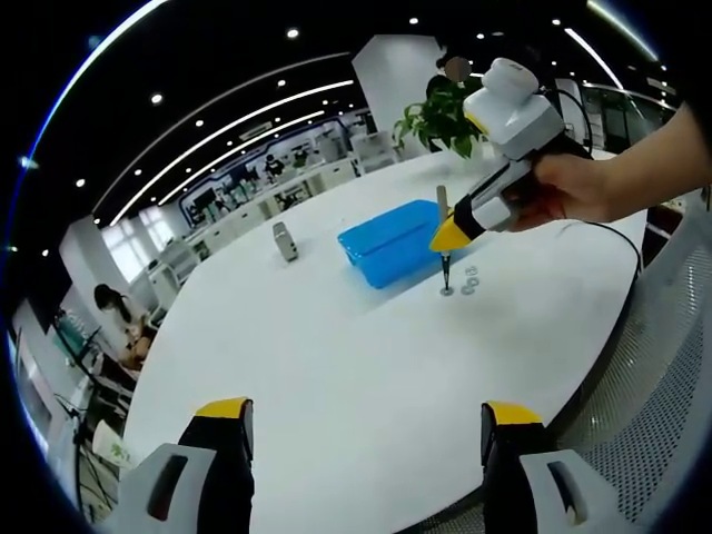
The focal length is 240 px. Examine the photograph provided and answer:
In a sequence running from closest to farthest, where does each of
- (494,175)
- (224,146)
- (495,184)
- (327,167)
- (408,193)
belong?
1. (495,184)
2. (494,175)
3. (408,193)
4. (327,167)
5. (224,146)

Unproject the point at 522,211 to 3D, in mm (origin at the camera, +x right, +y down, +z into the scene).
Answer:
(145, -74, 181)

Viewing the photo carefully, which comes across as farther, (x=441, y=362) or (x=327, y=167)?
(x=327, y=167)

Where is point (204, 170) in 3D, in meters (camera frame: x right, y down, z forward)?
(-3.858, -2.780, 3.938)

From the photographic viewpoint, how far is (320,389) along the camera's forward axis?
0.217 m

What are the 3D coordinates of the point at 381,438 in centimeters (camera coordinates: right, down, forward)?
(0.9, 12.0, 16.2)

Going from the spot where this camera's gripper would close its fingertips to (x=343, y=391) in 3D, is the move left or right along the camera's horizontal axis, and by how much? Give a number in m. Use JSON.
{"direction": "left", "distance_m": 0.029}

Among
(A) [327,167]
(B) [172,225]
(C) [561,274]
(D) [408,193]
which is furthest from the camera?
(B) [172,225]

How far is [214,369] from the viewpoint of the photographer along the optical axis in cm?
28.9

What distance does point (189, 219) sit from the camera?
168.35 inches

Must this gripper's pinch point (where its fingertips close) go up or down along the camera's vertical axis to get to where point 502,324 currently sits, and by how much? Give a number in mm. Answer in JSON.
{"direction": "up", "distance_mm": 24}

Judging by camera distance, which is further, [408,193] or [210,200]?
[210,200]

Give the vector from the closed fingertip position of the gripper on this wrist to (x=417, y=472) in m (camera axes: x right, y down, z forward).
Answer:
(0.031, 0.074, 0.015)

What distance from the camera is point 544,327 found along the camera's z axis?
18.2 cm

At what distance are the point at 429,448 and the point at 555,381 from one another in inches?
4.66

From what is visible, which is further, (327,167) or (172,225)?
(172,225)

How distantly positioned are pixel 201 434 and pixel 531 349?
0.784 feet

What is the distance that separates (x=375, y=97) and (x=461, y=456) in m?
4.003

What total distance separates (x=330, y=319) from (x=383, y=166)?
2.838m

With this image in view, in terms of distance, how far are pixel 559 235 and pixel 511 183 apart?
0.751 ft

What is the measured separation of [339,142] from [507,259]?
136.39 inches

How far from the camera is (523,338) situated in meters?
0.185

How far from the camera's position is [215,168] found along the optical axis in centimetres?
401.3

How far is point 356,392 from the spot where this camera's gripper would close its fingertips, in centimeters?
9.7

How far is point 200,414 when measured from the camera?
0.234 ft

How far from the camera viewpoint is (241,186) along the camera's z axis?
4.406 m

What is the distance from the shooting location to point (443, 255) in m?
0.242
